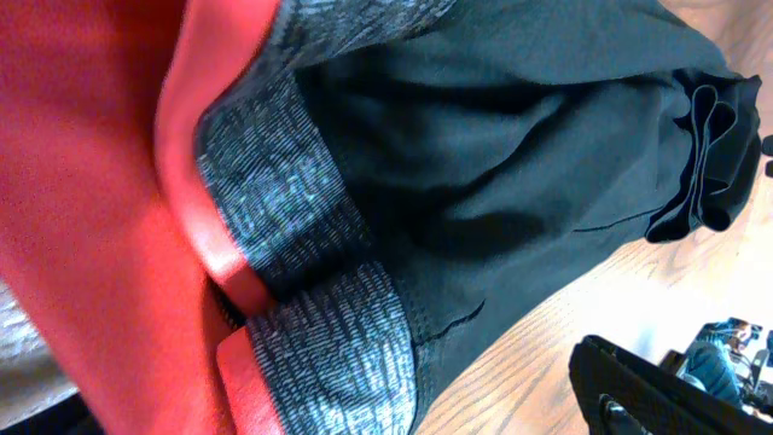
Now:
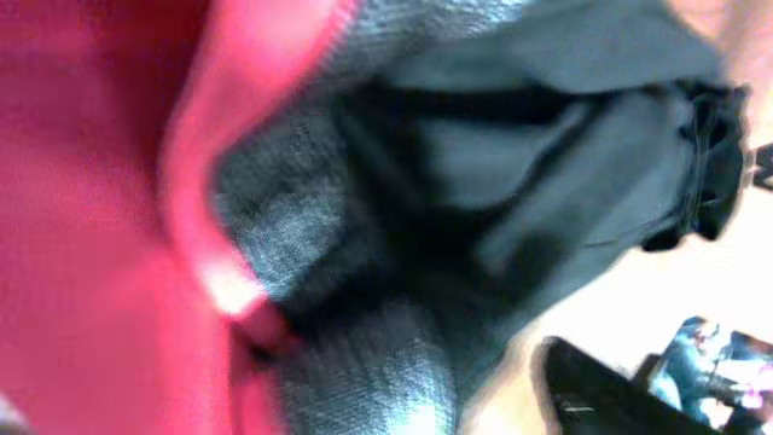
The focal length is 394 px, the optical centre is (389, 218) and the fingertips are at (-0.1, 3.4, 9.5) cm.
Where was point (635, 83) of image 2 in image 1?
[622, 75]
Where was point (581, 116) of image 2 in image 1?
[565, 105]
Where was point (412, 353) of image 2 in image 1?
[387, 306]
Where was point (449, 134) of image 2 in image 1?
[428, 119]
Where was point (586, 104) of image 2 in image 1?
[569, 94]
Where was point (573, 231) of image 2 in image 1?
[557, 216]
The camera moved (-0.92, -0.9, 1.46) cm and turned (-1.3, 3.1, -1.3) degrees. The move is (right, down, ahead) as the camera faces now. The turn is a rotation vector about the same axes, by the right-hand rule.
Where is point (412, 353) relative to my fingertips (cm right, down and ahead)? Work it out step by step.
In image 1: (387, 306)
Lens distortion: small
With the camera's turn undone = (387, 306) rotated by (1.3, -3.1, 1.3) degrees = (364, 297)
Disparity in y = 297 − 353 = -56 px
Pixels from centre = 297 − 218 = 79 px
Depth = (focal length × move down − pixels from centre × move ahead) ÷ disparity = (394 × (-0.9) − 79 × 1.46) ÷ (-56) = (-354.6 − 115.34) ÷ (-56) = -469.94 ÷ (-56) = 8.4 cm
Right of the camera = (x − centre x) × depth ÷ focal length = (412 − 389) × 8.4 ÷ 394 = 0.5 cm
Down from the camera = (y − centre y) × depth ÷ focal length = (353 − 218) × 8.4 ÷ 394 = 2.9 cm
Offset = (right, down, depth) − fingertips = (0.5, 2.9, 8.4) − (-0.1, 3.4, 9.5) = (0.6, -0.5, -1.1) cm
Would closing now pinch that exact spot? yes
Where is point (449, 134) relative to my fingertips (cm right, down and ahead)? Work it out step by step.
In image 1: (428, 119)
Lens distortion: small
With the camera's turn undone = (428, 119) rotated by (1.3, -3.1, 1.3) degrees = (409, 111)
Disparity in x = 409 − 449 = -40 px
Pixels from centre = 409 − 389 = 20 px
Depth = (focal length × move right − pixels from centre × move ahead) ÷ disparity = (394 × (-0.92) − 20 × 1.46) ÷ (-40) = (-362.48 − 29.2) ÷ (-40) = -391.68 ÷ (-40) = 9.8 cm
Right of the camera = (x − centre x) × depth ÷ focal length = (449 − 389) × 9.8 ÷ 394 = 1.5 cm
Down from the camera = (y − centre y) × depth ÷ focal length = (134 − 218) × 9.8 ÷ 394 = -2.1 cm
Offset = (right, down, depth) − fingertips = (1.5, -2.1, 9.8) − (-0.1, 3.4, 9.5) = (1.6, -5.5, 0.3) cm
Would closing now pinch that exact spot? no
